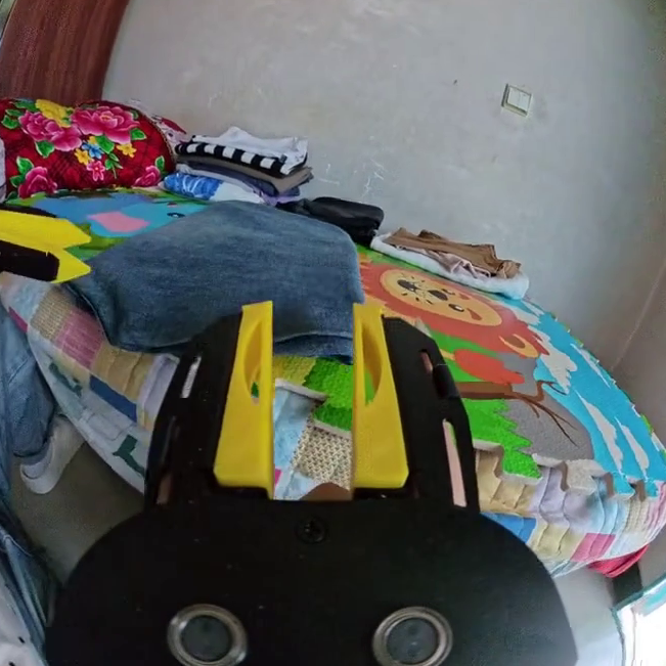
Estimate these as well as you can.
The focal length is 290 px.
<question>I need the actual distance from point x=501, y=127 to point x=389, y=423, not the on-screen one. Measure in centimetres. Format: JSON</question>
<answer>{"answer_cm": 152.5}</answer>
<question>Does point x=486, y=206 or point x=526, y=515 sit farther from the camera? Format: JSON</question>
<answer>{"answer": "point x=486, y=206"}</answer>
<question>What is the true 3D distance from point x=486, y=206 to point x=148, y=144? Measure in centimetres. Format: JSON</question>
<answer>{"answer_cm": 158.0}</answer>
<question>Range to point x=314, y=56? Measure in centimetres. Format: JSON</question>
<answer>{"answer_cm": 96.7}</answer>
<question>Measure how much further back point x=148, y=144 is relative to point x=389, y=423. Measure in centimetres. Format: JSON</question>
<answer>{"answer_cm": 86.5}</answer>
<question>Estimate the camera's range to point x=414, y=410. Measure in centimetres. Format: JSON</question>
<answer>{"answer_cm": 7.7}</answer>
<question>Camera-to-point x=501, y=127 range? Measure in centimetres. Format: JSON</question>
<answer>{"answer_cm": 98.7}</answer>
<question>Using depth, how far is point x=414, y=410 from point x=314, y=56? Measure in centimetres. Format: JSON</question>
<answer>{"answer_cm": 158.5}</answer>
